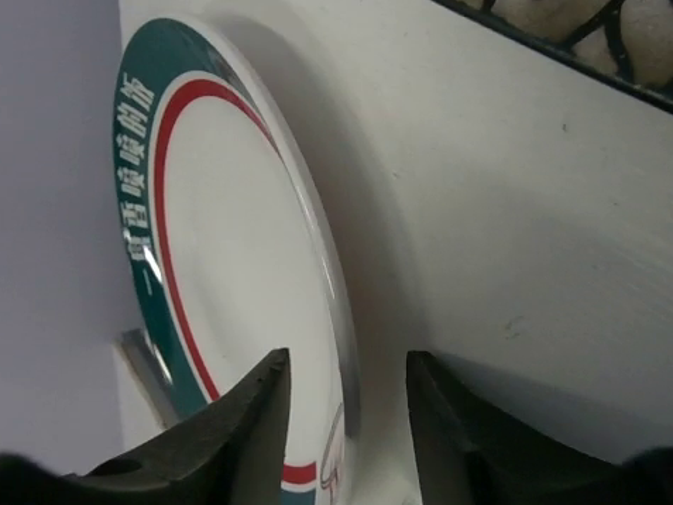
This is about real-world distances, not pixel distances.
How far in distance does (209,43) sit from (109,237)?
0.943 feet

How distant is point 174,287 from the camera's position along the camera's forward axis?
0.28m

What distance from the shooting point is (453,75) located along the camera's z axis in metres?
0.12

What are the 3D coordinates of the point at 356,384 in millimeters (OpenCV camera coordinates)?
(5, 33, 136)

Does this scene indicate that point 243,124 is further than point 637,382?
Yes

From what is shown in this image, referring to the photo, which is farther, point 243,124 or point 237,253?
point 237,253

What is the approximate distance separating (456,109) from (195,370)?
0.20 m

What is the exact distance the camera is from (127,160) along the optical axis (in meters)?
0.26

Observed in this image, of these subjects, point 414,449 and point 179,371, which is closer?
point 414,449

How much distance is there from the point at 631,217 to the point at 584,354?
2.8 cm

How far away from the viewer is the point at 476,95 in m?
0.11

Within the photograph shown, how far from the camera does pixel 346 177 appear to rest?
0.15m

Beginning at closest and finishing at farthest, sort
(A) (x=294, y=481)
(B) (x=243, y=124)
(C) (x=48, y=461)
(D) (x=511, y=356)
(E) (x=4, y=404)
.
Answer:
(D) (x=511, y=356), (B) (x=243, y=124), (A) (x=294, y=481), (E) (x=4, y=404), (C) (x=48, y=461)

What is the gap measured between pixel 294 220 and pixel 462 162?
64 millimetres

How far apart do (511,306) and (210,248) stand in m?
0.15

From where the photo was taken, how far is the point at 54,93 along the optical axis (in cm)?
33.5

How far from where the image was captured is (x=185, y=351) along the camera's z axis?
27.8 cm

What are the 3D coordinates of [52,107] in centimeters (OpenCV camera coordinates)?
(-16.8, -8.6, 33.8)

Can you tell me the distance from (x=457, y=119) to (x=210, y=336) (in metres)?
0.17

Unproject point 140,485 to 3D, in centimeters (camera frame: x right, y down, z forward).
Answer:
(-2.2, 2.6, 6.2)

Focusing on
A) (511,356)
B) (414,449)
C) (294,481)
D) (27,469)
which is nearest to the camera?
(27,469)

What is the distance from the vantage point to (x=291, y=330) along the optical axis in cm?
18.8

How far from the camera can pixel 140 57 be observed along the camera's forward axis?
0.693 feet
